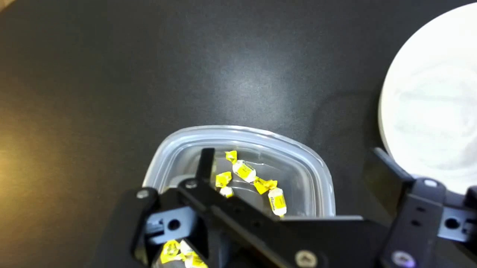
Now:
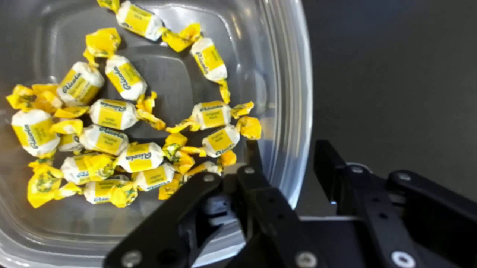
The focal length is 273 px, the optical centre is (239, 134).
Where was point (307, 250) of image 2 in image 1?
on the gripper
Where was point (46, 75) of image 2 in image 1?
hidden
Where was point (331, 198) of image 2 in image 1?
on the gripper
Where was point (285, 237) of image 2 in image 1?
on the gripper
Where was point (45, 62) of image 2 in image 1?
hidden
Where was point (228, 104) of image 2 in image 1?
hidden
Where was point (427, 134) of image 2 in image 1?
out of view
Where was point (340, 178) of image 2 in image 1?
on the gripper
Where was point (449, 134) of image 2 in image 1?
out of view
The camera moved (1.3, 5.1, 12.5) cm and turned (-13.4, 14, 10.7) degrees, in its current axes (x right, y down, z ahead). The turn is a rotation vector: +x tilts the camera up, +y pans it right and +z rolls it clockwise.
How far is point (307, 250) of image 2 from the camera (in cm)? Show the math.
Match in image 1: it moves with the camera, so can't triangulate
Depth by eye ≈ 7.2 cm
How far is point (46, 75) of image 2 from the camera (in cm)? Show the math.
Match in image 1: hidden, so can't triangulate
Depth by eye ≈ 17.2 cm
